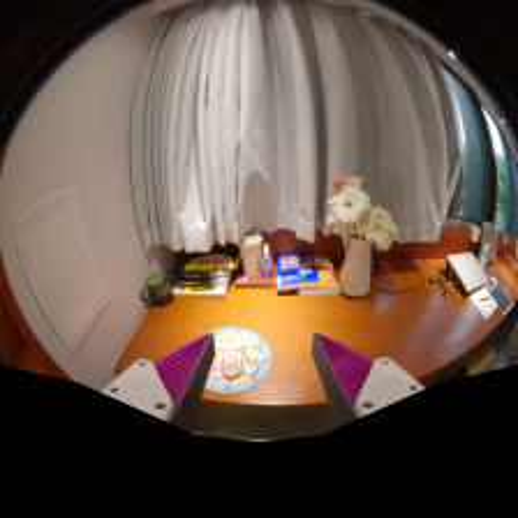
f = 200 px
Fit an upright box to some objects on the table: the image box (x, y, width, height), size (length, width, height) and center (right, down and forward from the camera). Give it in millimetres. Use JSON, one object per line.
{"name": "round blue placemat", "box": [206, 326, 65, 67], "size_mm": [200, 159, 42], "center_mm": [-52, 241, 478]}

